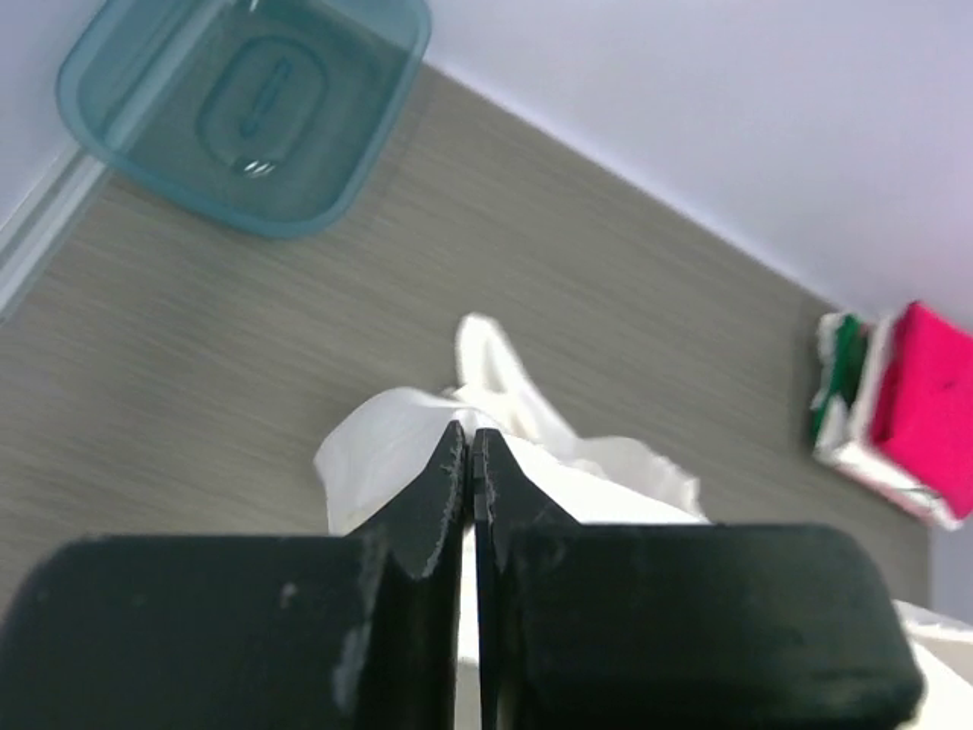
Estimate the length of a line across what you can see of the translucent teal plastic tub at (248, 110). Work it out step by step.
Physical span ≈ 29.2 cm
Edge pixels: (64, 118), (394, 118)
Span in the image = 394 − 64 = 330 px
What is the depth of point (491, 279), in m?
0.667
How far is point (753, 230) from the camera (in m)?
0.812
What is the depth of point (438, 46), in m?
0.702
